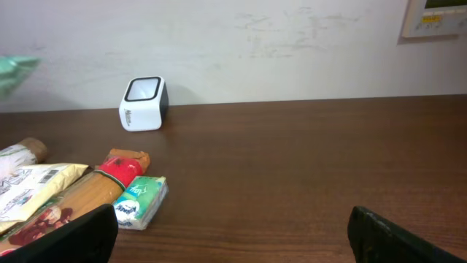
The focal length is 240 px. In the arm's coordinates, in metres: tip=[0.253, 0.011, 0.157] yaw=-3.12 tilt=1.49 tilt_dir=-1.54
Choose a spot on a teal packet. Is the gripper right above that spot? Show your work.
Teal packet: pixel (136, 204)
Spot straight below the gripper: below the picture
Error right in the picture ≈ -0.133 m
Error up in the picture ≈ 0.149 m
Picture right, in the arm's axes = (cos(yaw), sin(yaw)) = (cos(-3.12), sin(-3.12)) = (-1.000, -0.022)
Picture up, in the arm's axes = (-sin(yaw), cos(yaw)) = (0.022, -1.000)
Move = error right × picture right + error up × picture up = -0.133 × (-1.000, -0.022) + 0.149 × (0.022, -1.000) = (0.136, -0.146) m
Goal = tip + move = (0.253, 0.011) + (0.136, -0.146) = (0.389, -0.135) m
Length of the move = √(0.136² + (-0.146)²) = 0.200 m
Lined up (within 0.02 m)? 0.200 ≥ 0.02, so no
